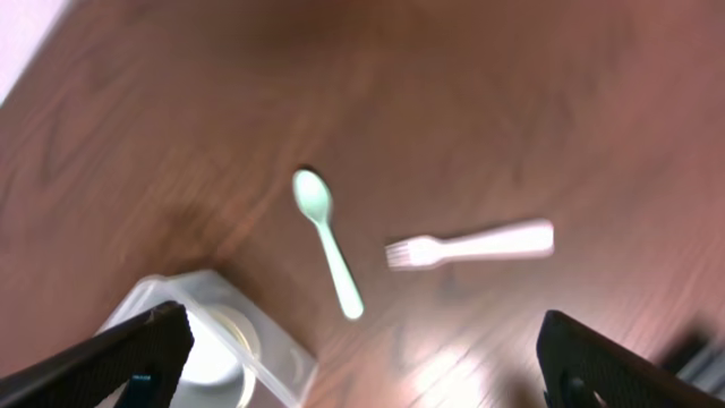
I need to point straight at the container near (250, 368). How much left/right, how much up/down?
To center the container on the tool axis, the gripper moves 0.091 m to the left and 0.182 m down.

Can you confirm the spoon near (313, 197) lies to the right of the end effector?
no

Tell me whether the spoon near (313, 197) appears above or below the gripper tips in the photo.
The spoon near (313, 197) appears above the gripper tips in the photo.

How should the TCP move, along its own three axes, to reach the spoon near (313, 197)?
Measured from the fingertips in the gripper frame, the spoon near (313, 197) lies 0.049 m to the left, 0.082 m down and 0.275 m forward.

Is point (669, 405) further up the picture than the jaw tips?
No.

